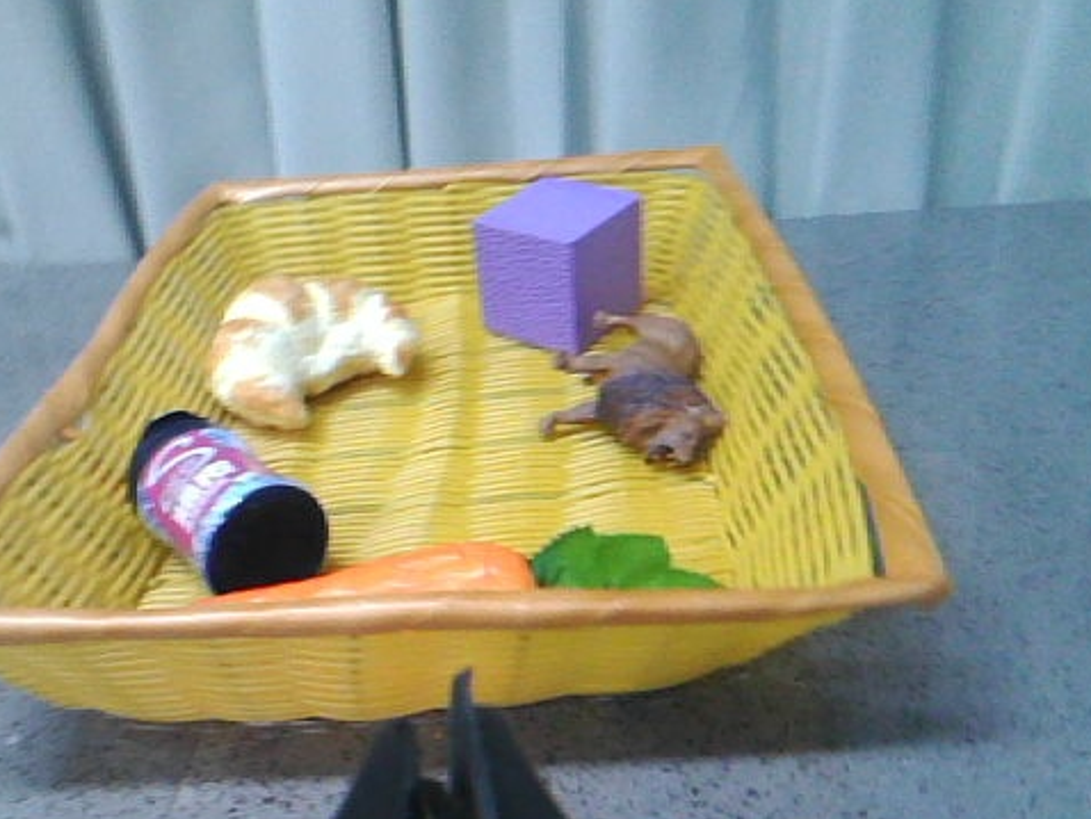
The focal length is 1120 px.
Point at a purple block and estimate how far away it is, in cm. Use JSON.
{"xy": [558, 261], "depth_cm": 51.6}
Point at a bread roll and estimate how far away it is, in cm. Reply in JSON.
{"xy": [302, 345], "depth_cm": 51.6}
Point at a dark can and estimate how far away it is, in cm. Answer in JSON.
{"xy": [229, 503], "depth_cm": 37.0}
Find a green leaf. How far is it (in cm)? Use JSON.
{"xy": [617, 564], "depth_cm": 32.5}
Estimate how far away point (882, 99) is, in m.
0.691
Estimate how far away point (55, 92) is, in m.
0.736
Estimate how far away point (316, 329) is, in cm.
52.2
